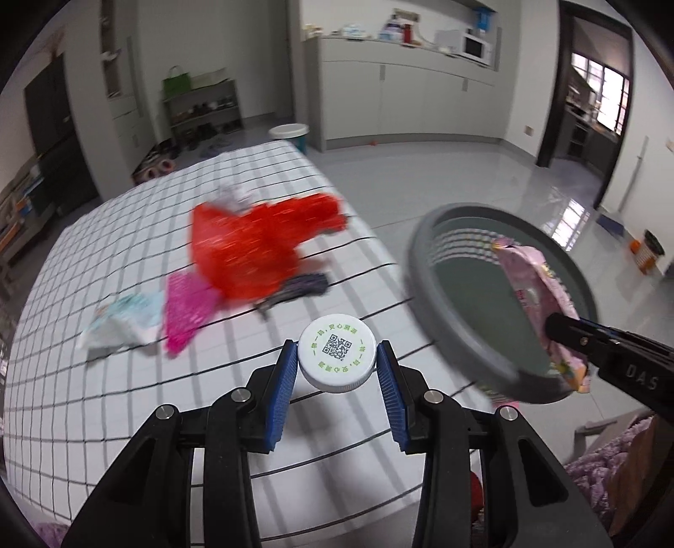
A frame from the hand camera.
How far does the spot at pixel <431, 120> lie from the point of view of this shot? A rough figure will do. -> about 66 inches
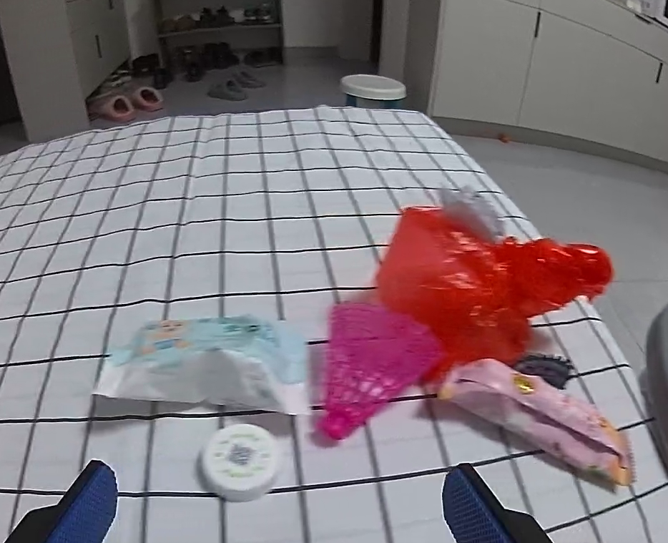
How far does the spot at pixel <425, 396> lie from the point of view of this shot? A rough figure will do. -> about 10 inches
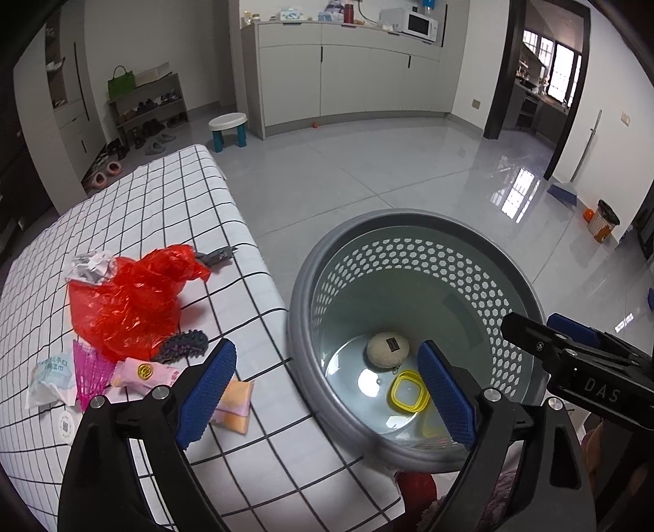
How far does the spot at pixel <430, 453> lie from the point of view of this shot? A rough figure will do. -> about 5 inches
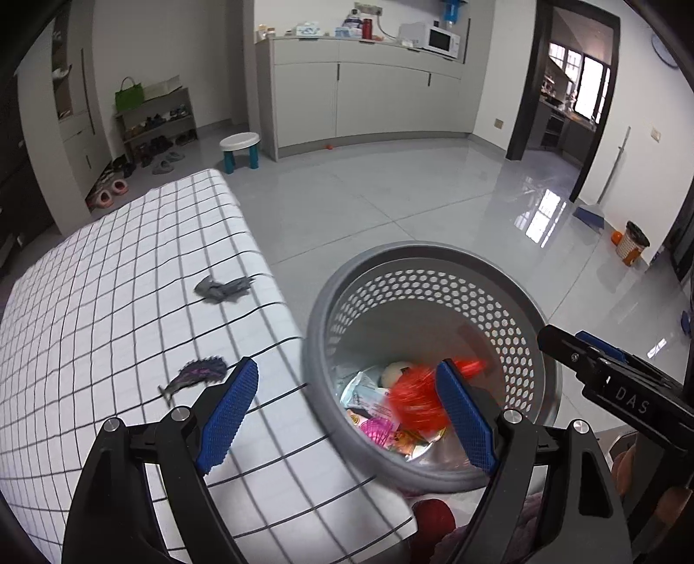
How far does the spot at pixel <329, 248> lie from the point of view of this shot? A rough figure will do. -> about 40 inches
